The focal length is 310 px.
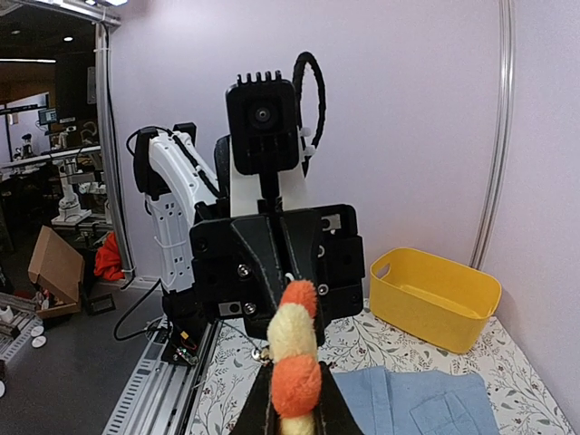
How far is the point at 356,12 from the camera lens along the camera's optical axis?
0.593 m

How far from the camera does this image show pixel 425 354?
57.8 cm

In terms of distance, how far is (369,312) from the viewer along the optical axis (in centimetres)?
72.9

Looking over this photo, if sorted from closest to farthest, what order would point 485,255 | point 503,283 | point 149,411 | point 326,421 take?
point 326,421, point 149,411, point 503,283, point 485,255

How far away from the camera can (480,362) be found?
0.532 m

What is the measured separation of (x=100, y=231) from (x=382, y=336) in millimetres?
1196

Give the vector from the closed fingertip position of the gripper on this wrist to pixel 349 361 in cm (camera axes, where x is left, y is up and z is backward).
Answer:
(-11.7, -24.4, -48.5)

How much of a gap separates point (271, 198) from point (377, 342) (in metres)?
0.566

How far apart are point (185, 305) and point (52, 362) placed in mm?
366

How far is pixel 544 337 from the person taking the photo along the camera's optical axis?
1.590 ft

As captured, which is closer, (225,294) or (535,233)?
(225,294)

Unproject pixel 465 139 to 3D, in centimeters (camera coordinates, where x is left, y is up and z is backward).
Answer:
(-44.7, 19.7, -69.3)

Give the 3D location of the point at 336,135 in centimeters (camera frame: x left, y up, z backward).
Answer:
(-10.6, 18.9, -70.4)

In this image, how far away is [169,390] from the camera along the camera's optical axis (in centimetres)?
48.7

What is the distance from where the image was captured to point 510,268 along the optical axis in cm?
64.7

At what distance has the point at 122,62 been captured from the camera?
635 millimetres

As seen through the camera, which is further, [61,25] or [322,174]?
[61,25]

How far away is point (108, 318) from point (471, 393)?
0.838 meters

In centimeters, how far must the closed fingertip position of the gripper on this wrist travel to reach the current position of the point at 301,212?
9.0

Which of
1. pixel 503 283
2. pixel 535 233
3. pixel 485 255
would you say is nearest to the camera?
pixel 535 233

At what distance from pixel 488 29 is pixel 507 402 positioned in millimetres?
858

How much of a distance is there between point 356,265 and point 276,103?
104 mm

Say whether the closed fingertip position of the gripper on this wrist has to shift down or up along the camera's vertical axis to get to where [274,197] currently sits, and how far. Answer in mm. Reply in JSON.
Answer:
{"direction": "up", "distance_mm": 64}

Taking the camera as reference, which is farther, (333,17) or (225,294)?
(333,17)

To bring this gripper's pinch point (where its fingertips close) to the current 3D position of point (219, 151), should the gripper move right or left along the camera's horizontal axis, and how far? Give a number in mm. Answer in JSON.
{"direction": "left", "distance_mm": 62}

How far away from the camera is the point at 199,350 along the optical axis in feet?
1.946

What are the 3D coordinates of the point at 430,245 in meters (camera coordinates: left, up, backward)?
(-0.390, -0.081, -0.805)
